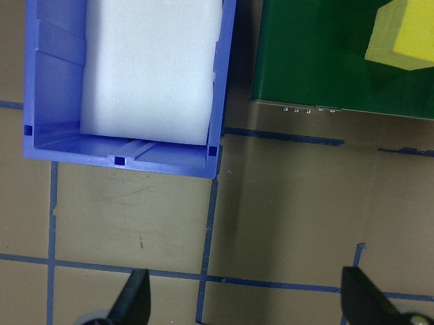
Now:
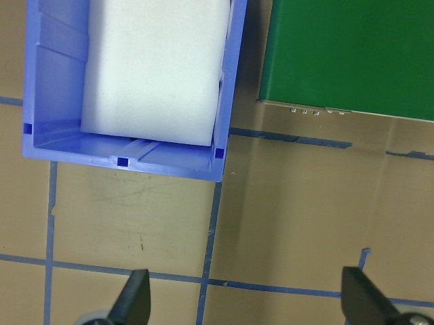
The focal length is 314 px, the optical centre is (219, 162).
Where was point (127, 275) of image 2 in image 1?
[127, 274]
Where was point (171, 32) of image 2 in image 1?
[166, 36]
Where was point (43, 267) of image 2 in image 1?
[46, 266]
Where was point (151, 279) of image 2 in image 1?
[151, 277]
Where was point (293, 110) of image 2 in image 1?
[285, 109]
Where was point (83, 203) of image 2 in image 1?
[83, 203]
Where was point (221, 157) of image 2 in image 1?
[214, 155]
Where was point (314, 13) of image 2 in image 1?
[303, 15]
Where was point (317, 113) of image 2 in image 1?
[308, 111]
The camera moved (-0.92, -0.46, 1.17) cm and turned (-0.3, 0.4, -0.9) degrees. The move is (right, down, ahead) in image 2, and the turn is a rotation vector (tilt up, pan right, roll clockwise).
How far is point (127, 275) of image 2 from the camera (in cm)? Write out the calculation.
Match in image 1: (127, 274)
Lens distortion: small
Corrected for the turn = (127, 274) rotated by (0.3, -0.4, 0.9) degrees = (123, 271)
Disparity in x = 123 - 127 = -4 px, too small to triangulate
Depth ≈ 49.7 cm
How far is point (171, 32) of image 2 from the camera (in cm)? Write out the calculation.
Match in image 1: (166, 36)
Lens distortion: small
Corrected for the turn = (166, 36) rotated by (0.3, -0.4, 0.9) degrees = (166, 33)
Disparity in x = 166 - 171 = -5 px, too small to triangulate
Depth ≈ 39.5 cm
